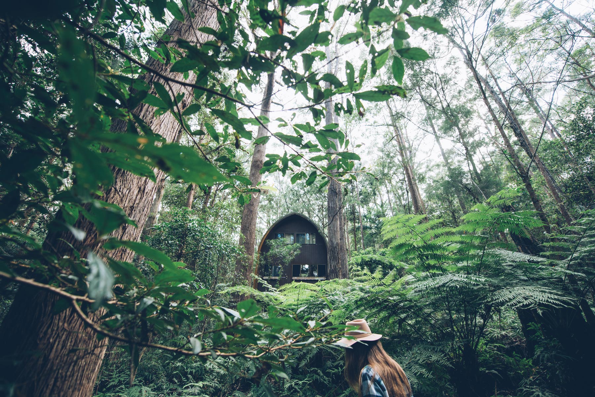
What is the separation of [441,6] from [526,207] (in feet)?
27.0

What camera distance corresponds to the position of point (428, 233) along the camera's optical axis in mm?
2377

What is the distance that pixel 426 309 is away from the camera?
84.1 inches

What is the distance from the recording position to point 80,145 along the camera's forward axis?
0.28m

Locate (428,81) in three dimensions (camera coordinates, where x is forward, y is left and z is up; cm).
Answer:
(916, -547, 489)

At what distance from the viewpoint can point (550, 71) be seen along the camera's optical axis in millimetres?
6758

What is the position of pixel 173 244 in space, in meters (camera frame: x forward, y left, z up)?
(4.31, 2.45, -0.91)

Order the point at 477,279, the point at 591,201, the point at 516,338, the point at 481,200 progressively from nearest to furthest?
the point at 477,279 < the point at 516,338 < the point at 591,201 < the point at 481,200

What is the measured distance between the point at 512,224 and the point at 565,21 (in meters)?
9.41

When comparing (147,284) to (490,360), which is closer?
(147,284)

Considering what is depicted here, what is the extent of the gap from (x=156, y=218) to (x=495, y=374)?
11458 millimetres

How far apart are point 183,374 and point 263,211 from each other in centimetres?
1919

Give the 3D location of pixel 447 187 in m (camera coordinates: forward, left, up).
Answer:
(11.84, -8.12, 0.62)

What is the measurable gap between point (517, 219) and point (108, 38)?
3.43 meters

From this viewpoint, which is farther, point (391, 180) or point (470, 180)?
point (391, 180)

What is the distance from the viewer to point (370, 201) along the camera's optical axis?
16.0 m

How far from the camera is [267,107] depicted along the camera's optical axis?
3.84ft

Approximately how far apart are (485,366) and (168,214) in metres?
8.94

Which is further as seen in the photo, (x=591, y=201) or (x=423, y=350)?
(x=591, y=201)

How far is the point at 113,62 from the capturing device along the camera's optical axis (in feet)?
14.2

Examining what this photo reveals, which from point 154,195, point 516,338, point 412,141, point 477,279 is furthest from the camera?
point 412,141

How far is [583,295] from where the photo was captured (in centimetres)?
218

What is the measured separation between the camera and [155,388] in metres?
2.90
